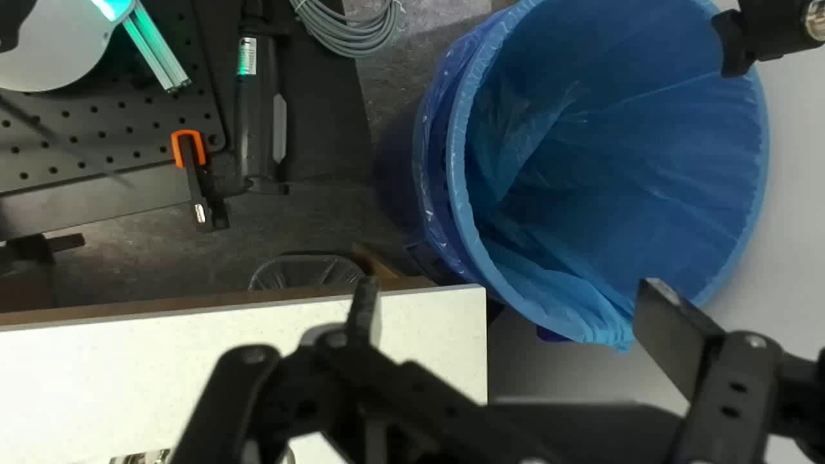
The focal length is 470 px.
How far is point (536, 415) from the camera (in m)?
0.09
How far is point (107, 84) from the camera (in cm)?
47.6
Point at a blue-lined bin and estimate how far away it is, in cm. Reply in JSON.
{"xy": [619, 142], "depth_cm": 102.1}
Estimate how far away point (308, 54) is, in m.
0.53
